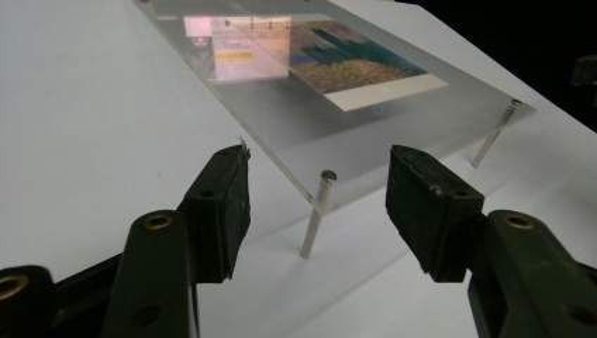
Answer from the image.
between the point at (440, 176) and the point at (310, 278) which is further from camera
the point at (310, 278)
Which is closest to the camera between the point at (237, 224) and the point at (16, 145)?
the point at (237, 224)
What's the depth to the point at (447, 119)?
about 224mm
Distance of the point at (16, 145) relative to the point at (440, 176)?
about 234mm
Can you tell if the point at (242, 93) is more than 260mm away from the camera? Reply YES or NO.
NO
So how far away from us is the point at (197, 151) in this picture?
about 220mm
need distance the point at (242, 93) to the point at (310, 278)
about 123mm
